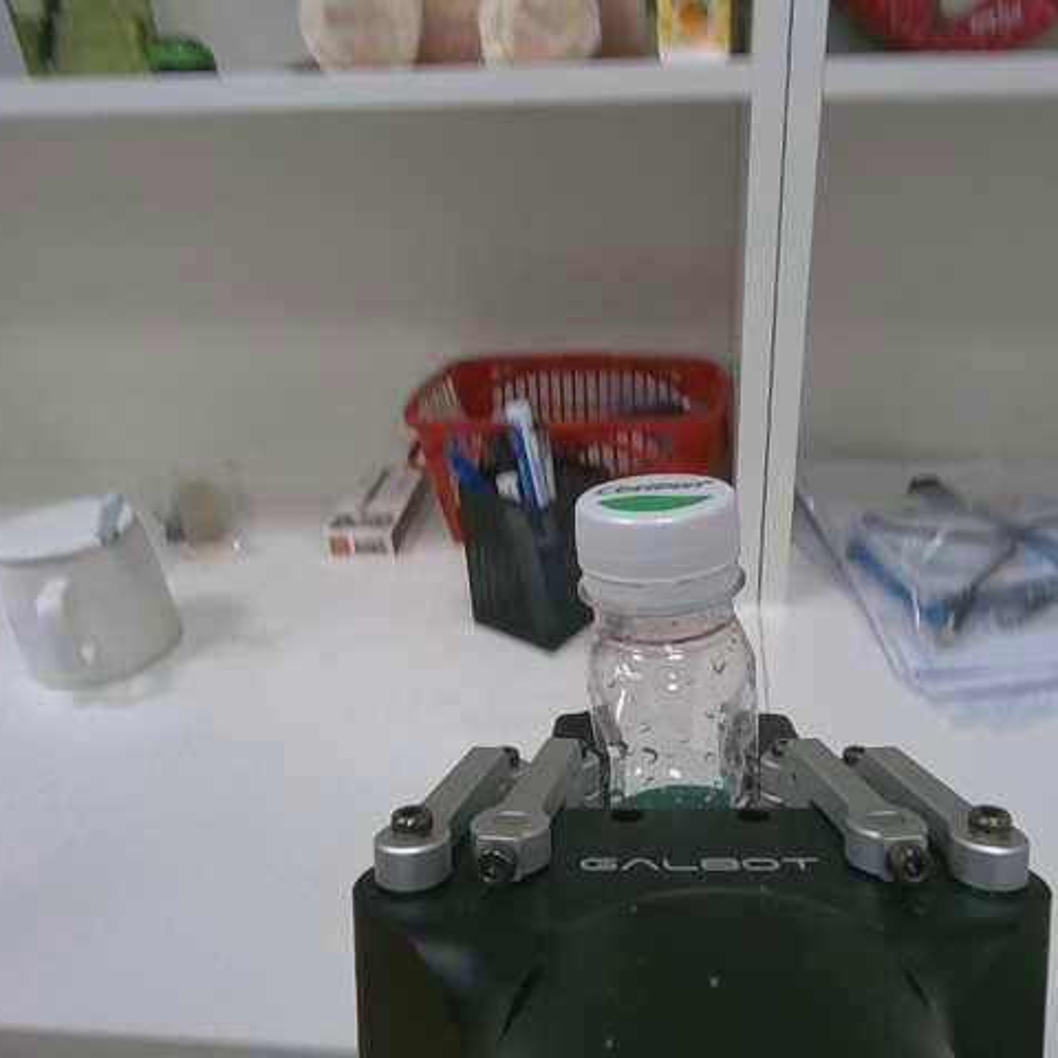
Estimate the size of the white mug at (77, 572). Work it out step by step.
Physical size ≈ 11.7 cm
Edges: (54, 508), (117, 682)
Size in the image = √((117 − 54)² + (682 − 508)²) = 185 px
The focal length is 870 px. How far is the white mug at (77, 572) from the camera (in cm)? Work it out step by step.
Distance from the camera = focal length × physical size / size in the image = 870 × 11.7 / 185 = 55.0 cm
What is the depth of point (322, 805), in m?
0.45
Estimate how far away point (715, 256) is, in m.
0.73
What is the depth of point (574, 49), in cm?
49.8
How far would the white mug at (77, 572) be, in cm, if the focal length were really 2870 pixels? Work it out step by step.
Distance from the camera = focal length × physical size / size in the image = 2870 × 11.7 / 185 = 181.5 cm
